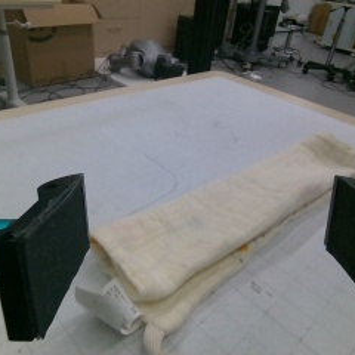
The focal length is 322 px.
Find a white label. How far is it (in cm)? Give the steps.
Position in the image: (110, 301)
Opposite edges: (98, 315), (123, 290)
Size in the image = √((123 - 98)² + (315 - 290)²) = 35 px
True size ≈ 1.9 cm
Distance from the camera = focal length × true size / size in the image = 322 × 1.9 / 35 = 17.5 cm
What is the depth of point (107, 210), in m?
0.269
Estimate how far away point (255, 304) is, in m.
0.208
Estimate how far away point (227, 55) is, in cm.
347.8
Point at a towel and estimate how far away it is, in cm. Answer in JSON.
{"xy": [225, 218], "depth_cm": 24.8}
